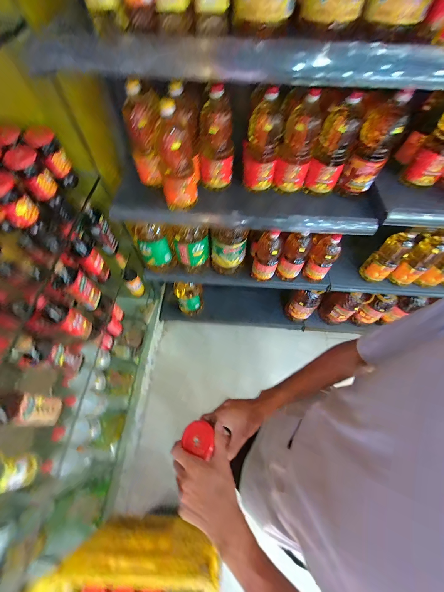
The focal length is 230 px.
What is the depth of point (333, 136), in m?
0.648
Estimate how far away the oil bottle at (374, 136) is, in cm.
66.2
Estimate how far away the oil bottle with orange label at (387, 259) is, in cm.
96.1
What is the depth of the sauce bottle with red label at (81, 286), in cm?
73.7
